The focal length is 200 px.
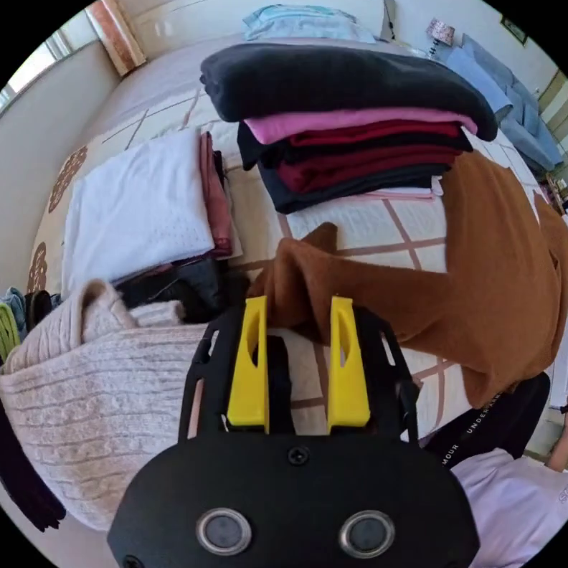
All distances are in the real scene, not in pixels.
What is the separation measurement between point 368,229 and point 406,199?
117mm

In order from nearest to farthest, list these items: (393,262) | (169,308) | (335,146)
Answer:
(169,308), (335,146), (393,262)

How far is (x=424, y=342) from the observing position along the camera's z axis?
0.23 metres

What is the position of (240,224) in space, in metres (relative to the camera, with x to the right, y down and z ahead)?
(-0.066, -0.092, 0.299)

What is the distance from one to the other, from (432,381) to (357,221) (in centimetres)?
27.5

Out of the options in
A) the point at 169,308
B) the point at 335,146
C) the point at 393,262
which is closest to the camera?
the point at 169,308

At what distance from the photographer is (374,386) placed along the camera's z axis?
0.220 feet

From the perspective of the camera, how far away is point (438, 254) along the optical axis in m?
0.28

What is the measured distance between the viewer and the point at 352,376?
0.233 ft

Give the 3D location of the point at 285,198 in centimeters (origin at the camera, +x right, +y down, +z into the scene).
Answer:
(0.1, -10.8, 24.3)

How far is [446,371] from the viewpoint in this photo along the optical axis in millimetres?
233

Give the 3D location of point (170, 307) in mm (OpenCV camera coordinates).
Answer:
(-99, 19, 159)

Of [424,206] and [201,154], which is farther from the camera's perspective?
[424,206]

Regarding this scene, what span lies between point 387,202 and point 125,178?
0.41m

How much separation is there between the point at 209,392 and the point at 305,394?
0.21 metres

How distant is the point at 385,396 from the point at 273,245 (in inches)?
9.90

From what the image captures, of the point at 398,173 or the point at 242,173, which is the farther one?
the point at 242,173

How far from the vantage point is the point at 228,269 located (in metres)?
0.28

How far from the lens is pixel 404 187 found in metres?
0.29

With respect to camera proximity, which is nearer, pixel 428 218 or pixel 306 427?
pixel 306 427

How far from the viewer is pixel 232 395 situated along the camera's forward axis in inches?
2.62

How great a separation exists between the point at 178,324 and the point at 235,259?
0.468ft

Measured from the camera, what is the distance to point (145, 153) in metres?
0.21
